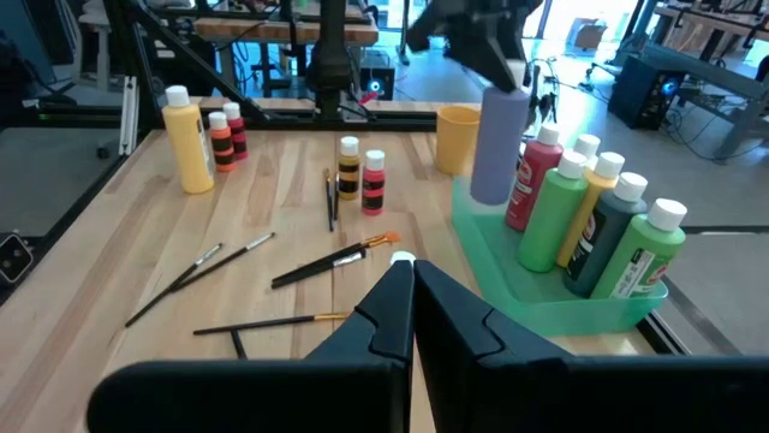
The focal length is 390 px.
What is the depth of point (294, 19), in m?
1.589
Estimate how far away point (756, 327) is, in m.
1.538
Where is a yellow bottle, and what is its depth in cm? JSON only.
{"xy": [602, 178], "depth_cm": 44.7}
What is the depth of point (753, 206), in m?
2.232
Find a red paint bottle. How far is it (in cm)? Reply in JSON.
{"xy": [543, 152], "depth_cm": 51.3}
